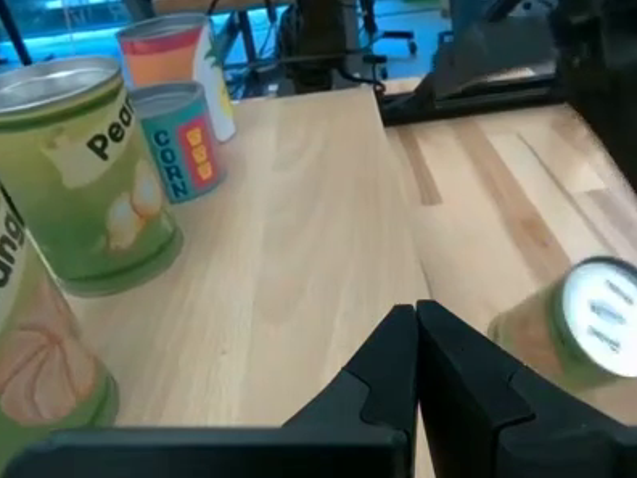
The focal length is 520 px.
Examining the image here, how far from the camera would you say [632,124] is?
0.22m

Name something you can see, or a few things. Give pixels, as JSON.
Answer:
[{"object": "green-labelled can", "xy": [602, 317]}]

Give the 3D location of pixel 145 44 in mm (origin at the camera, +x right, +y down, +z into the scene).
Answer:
(-112, -127, 348)

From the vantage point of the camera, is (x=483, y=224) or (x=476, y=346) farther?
(x=483, y=224)

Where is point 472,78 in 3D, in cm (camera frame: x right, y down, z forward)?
(6.1, -6.4, 20.1)

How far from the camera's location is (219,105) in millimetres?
384

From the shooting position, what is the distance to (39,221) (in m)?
0.24

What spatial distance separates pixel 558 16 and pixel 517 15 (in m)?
0.02

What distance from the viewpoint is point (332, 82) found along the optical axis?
69.0cm

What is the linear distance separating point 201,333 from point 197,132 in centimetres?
13.7

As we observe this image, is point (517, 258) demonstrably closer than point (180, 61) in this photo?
No

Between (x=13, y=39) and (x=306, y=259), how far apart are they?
4550 mm

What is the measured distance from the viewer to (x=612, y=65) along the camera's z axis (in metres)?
0.20

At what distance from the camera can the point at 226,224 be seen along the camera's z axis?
0.30 meters

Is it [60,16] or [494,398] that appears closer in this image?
[494,398]

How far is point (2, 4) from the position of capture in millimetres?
3828

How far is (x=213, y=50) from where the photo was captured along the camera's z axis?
37.0 cm

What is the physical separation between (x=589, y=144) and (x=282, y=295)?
52.6 centimetres
